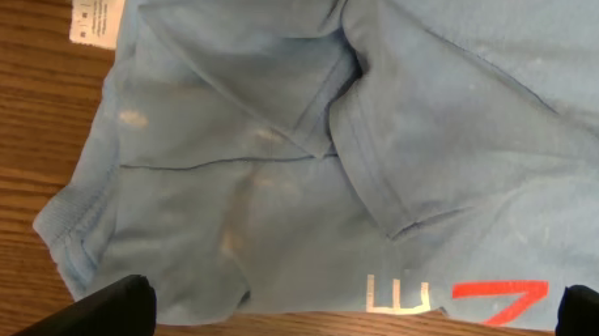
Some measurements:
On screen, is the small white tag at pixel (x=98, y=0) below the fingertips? No.
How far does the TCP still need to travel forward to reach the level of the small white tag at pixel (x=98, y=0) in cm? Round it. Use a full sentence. The small white tag at pixel (x=98, y=0) lies ahead of the gripper tips, along the gripper axis, by 13 centimetres.
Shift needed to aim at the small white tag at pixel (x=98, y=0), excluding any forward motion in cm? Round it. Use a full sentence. To aim the arm at the small white tag at pixel (x=98, y=0), jog it 12 centimetres left and 5 centimetres up.
